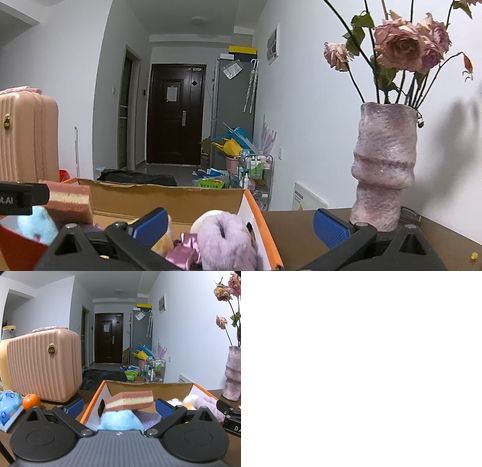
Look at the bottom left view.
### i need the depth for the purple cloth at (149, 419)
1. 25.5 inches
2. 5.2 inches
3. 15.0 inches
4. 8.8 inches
4.

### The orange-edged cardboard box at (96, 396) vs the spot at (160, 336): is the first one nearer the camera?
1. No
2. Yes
2.

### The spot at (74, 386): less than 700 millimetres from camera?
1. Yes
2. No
1.

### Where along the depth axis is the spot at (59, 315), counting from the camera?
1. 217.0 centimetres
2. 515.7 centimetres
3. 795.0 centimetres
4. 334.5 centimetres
1.

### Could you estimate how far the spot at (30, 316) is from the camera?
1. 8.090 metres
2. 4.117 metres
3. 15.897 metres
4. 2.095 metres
4.

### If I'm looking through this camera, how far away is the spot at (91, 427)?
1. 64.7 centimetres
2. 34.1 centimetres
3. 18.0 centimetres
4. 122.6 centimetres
3.

